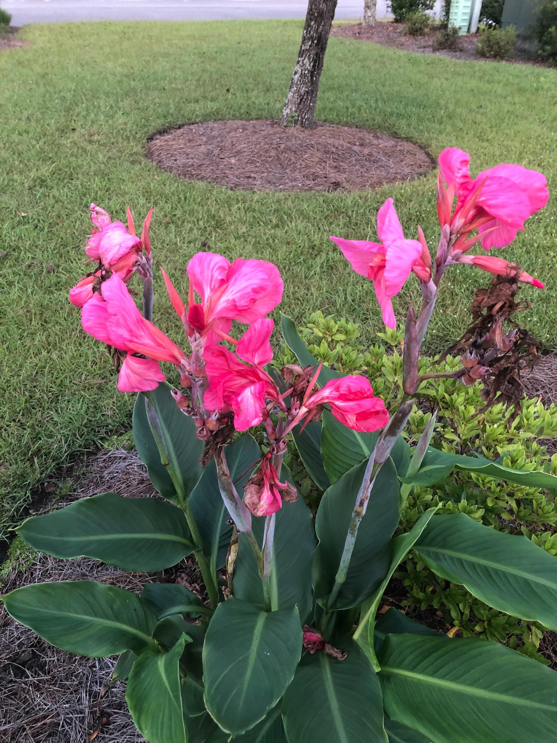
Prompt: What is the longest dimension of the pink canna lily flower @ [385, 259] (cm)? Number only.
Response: 11.8

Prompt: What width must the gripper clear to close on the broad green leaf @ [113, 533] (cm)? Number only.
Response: 10.8

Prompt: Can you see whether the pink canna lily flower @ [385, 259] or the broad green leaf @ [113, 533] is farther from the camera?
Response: broad green leaf

